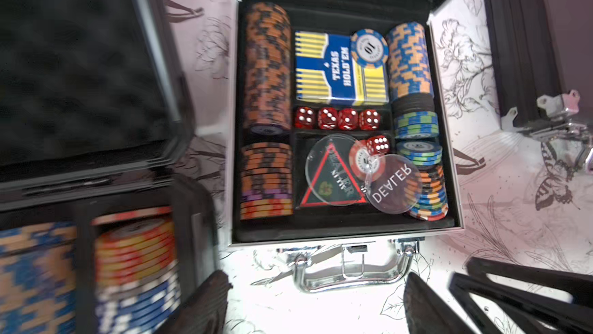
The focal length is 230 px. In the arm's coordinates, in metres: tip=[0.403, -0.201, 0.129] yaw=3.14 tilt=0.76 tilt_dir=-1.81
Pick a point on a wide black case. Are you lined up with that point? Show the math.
Wide black case: pixel (101, 38)
Where the gripper would land if lowered straight down: (291, 255)
Offset right in the picture ≈ -0.118 m
Offset up in the picture ≈ 0.118 m
Picture right, in the arm's axes = (cos(yaw), sin(yaw)) = (cos(3.14), sin(3.14)) = (-1.000, 0.002)
Picture up, in the arm's axes = (-sin(yaw), cos(yaw)) = (-0.002, -1.000)
Move = offset right × picture right + offset up × picture up = -0.118 × (-1.000, 0.002) + 0.118 × (-0.002, -1.000) = (0.118, -0.118) m
New position = tip + move = (0.403, -0.201) + (0.118, -0.118) = (0.521, -0.319) m
Distance to move = √(0.118² + (-0.118)²) = 0.167 m
Lined up (within 0.02 m)? 0.167 ≥ 0.02, so no
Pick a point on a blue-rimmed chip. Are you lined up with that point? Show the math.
Blue-rimmed chip: pixel (369, 48)
Where the gripper would land if lowered straight down: (291, 255)
Offset right in the picture ≈ 0.071 m
Offset up in the picture ≈ 0.178 m
Picture right, in the arm's axes = (cos(yaw), sin(yaw)) = (cos(3.14), sin(3.14)) = (-1.000, 0.002)
Picture up, in the arm's axes = (-sin(yaw), cos(yaw)) = (-0.002, -1.000)
Move = offset right × picture right + offset up × picture up = 0.071 × (-1.000, 0.002) + 0.178 × (-0.002, -1.000) = (-0.071, -0.178) m
New position = tip + move = (0.403, -0.201) + (-0.071, -0.178) = (0.332, -0.379) m
Distance to move = √((-0.071)² + (-0.178)²) = 0.192 m
Lined up (within 0.02 m)? 0.192 ≥ 0.02, so no
